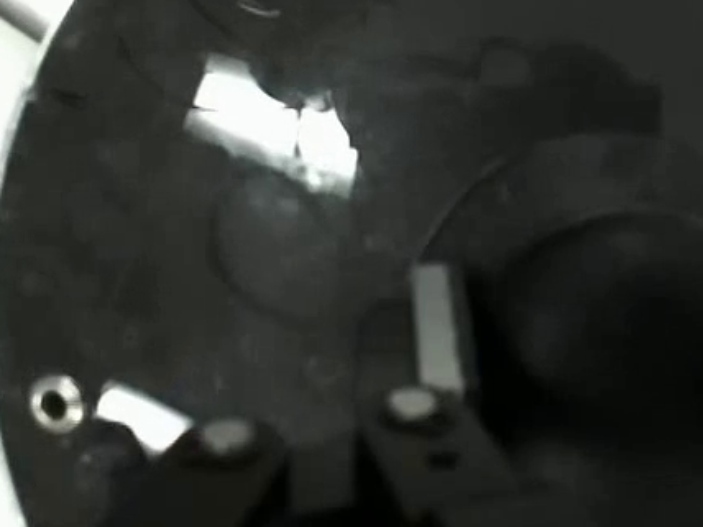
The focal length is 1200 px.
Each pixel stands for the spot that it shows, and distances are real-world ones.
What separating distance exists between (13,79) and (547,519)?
15.3 centimetres

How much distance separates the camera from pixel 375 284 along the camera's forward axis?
21.1cm

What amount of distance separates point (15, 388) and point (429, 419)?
11.5cm

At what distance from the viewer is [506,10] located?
0.207m

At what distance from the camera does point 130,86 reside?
0.214 meters

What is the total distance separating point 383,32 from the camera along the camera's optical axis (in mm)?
209

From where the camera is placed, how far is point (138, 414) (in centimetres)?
21.6

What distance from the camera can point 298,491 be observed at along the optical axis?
0.119 metres

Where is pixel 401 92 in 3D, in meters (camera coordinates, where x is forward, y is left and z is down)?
(0.209, -0.009, -0.030)

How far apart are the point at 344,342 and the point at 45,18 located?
7.9cm

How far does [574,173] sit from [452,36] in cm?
4.7

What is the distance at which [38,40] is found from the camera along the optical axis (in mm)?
219

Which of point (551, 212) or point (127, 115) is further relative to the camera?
point (127, 115)

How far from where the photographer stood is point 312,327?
213 millimetres

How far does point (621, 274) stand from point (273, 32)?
0.275ft

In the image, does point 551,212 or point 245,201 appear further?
point 245,201

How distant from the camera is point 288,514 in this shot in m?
0.115

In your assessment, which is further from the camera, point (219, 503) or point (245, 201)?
point (245, 201)

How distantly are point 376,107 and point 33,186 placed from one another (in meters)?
0.062

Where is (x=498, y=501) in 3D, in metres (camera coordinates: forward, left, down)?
(0.103, -0.013, 0.020)

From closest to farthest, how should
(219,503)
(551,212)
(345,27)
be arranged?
1. (219,503)
2. (551,212)
3. (345,27)

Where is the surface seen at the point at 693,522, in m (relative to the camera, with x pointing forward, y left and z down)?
(0.160, -0.046, 0.034)

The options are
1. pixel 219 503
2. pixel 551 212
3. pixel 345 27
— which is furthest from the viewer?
pixel 345 27
